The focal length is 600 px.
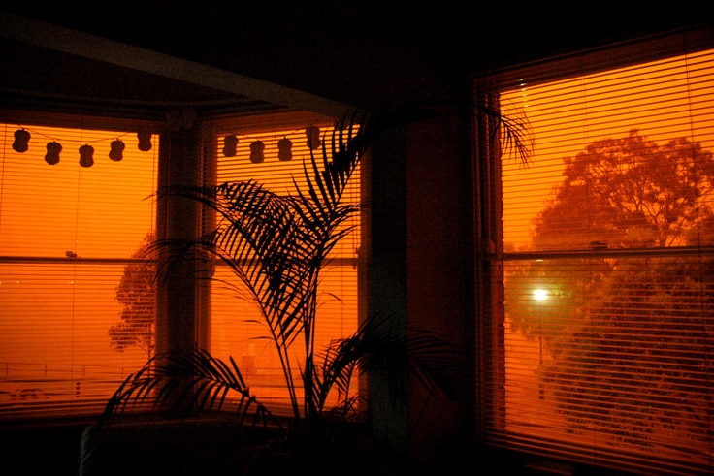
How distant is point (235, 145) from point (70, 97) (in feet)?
3.34

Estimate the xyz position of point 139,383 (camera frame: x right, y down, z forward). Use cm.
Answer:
(-74, 49, 204)

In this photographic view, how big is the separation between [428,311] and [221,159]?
158cm

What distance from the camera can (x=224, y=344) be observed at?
340cm

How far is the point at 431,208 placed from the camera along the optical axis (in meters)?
2.80

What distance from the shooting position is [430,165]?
282 centimetres

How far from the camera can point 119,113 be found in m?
3.50

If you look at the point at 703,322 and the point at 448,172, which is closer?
the point at 703,322

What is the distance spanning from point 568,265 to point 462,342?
62 cm

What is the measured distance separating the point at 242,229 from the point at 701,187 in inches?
70.5

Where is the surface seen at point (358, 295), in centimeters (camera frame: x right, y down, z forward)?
(1, 30, 318)

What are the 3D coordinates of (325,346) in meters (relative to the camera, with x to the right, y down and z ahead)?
(-0.17, 0.58, 3.21)

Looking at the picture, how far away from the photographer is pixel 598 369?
98.7 inches

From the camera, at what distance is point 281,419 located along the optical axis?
3184mm

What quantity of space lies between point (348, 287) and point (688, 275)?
5.24 ft

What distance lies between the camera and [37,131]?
3387mm

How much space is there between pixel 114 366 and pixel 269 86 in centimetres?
192

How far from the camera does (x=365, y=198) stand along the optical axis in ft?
10.4

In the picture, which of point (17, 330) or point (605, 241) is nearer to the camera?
point (605, 241)

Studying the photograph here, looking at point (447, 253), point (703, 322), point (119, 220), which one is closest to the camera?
point (703, 322)

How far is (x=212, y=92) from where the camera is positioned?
3432mm

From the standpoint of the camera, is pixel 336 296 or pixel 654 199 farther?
pixel 336 296

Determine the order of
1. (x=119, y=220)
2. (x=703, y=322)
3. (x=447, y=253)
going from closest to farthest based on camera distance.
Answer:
1. (x=703, y=322)
2. (x=447, y=253)
3. (x=119, y=220)
